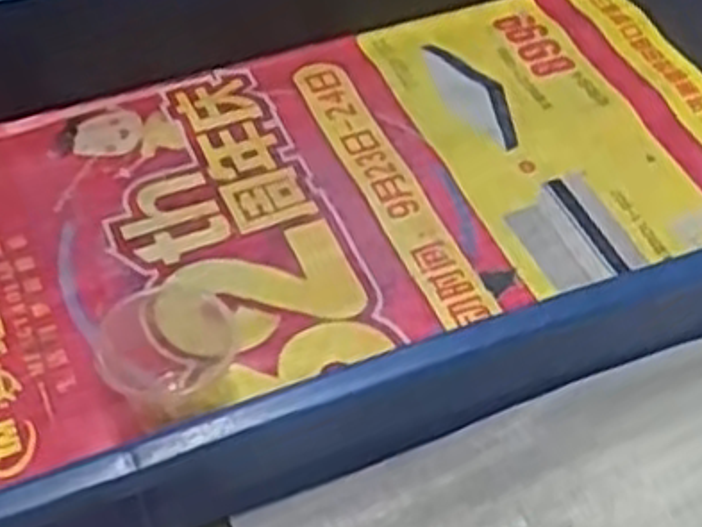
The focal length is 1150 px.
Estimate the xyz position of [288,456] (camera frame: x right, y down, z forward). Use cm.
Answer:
(-2.2, 7.0, 41.2)

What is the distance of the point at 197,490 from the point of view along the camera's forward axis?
39.7cm

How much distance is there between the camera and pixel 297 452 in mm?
413

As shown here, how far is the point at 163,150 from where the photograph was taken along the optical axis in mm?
565

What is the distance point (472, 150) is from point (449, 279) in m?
0.083

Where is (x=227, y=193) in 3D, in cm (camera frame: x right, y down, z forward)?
(-5.7, -3.2, 54.4)

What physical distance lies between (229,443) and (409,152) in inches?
9.03

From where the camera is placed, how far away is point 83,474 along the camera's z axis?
14.34 inches

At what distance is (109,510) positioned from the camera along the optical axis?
37.8 cm

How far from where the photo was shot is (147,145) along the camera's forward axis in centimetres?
56.9

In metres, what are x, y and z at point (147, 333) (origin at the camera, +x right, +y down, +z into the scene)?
(-0.084, 0.029, 0.482)

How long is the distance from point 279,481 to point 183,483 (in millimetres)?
50

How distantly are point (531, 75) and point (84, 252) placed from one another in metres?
0.247

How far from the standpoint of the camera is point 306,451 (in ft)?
1.359

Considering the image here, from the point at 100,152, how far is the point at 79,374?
132 millimetres

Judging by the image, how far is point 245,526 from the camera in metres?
0.424

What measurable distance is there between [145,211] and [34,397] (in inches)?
4.33

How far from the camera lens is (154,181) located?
55.2 centimetres
